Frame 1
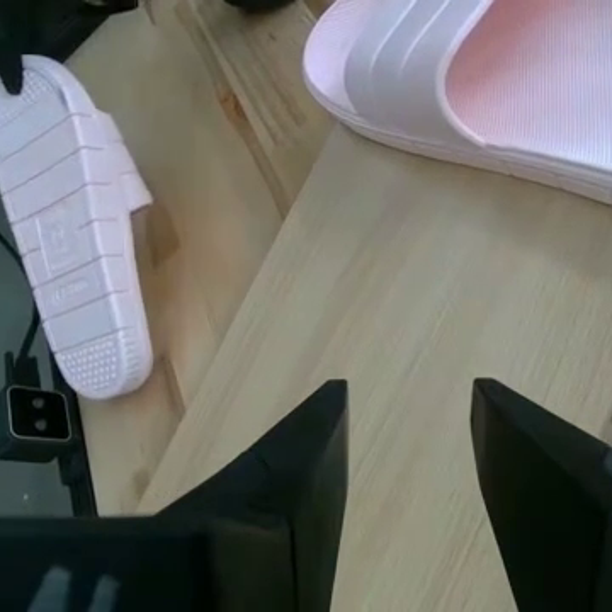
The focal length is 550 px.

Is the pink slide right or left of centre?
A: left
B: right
A
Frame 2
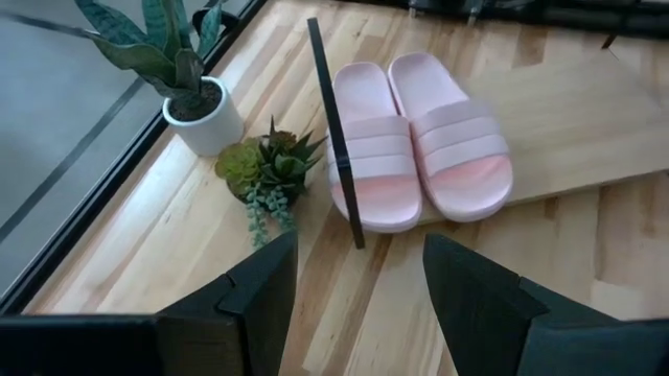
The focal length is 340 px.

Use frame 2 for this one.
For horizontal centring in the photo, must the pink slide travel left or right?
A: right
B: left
B
